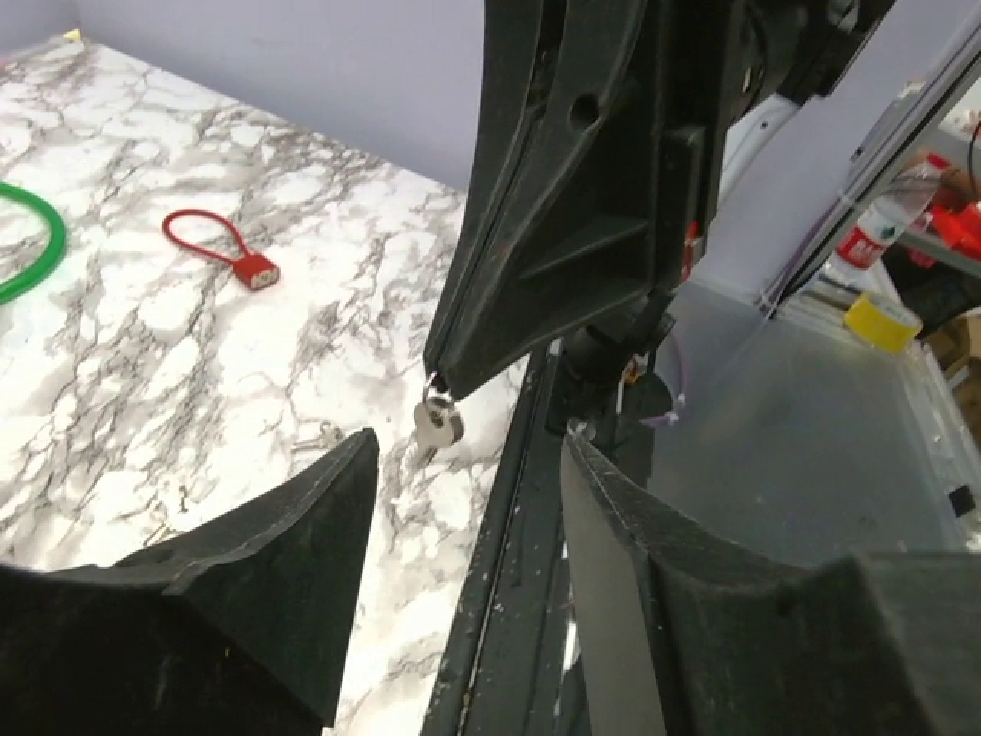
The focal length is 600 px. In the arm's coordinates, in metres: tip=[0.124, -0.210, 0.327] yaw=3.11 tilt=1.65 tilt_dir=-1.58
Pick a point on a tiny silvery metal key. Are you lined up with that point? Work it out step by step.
Tiny silvery metal key: pixel (437, 419)
Spot straight below the gripper: below the image
Error right in the image: about -0.007 m
Error up in the image: about 0.021 m
Image right, in the arm's axes = (cos(yaw), sin(yaw)) = (cos(3.11), sin(3.11)) = (-1.000, 0.032)
Image up, in the arm's axes = (-sin(yaw), cos(yaw)) = (-0.032, -1.000)
Move = error right * image right + error up * image up = -0.007 * (-1.000, 0.032) + 0.021 * (-0.032, -1.000) = (0.006, -0.021) m
New position = tip + move = (0.124, -0.210) + (0.006, -0.021) = (0.130, -0.231) m
Length of the move = sqrt(0.006^2 + (-0.021)^2) = 0.022 m
Lined up (within 0.02 m)? 0.022 >= 0.02, so no
